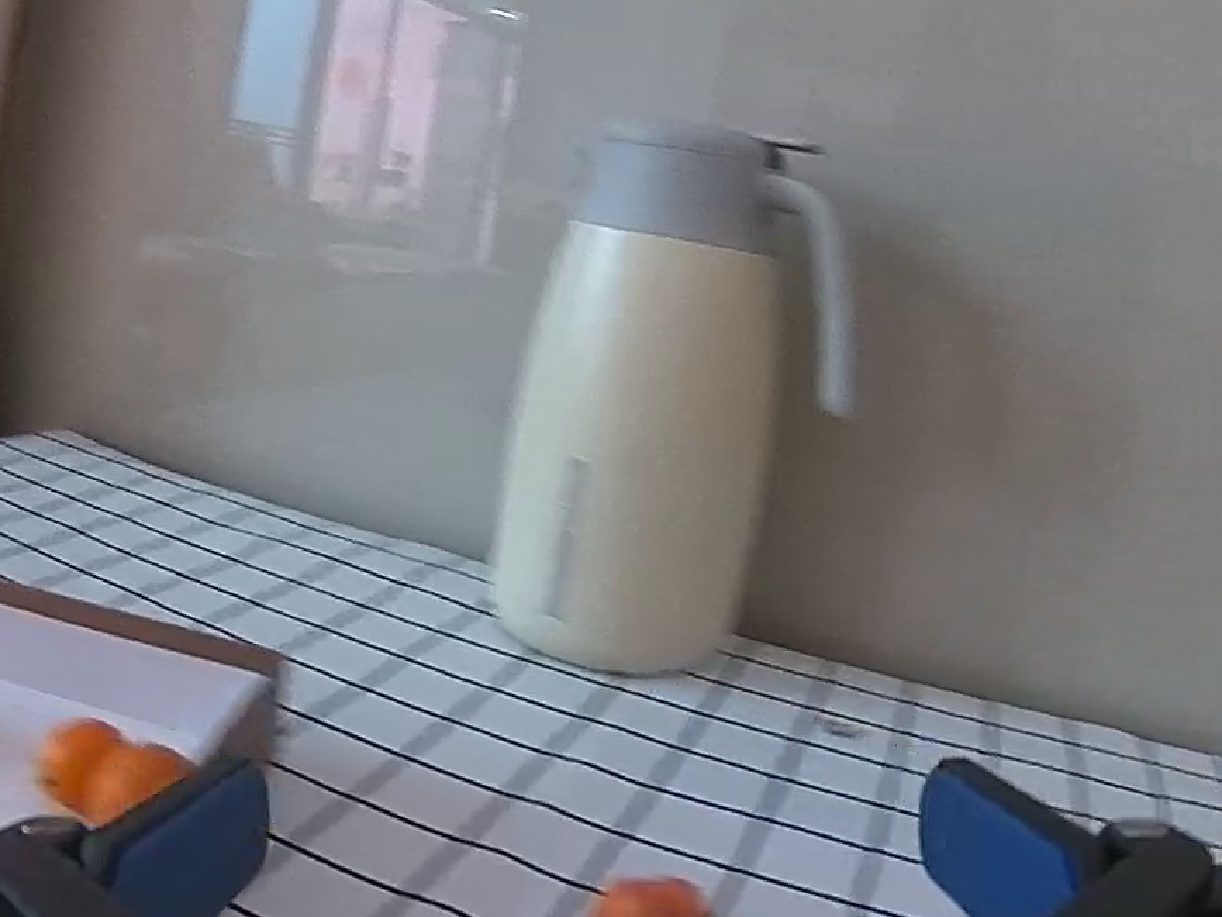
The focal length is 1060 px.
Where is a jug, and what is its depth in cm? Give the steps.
Position in the image: (641, 421)
Edge pixels: (606, 670), (753, 136)
Size in pixels = sqrt((753 - 606)^2 + (670 - 136)^2) = 554 px
Actual size ≈ 26.7 cm
Depth = focal length * actual size / size in pixels = 1060 * 26.7 / 554 = 51.1 cm
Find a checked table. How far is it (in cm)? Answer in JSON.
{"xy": [486, 802], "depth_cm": 39.2}
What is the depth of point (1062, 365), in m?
0.524
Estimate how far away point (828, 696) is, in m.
0.531
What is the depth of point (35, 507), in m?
0.594
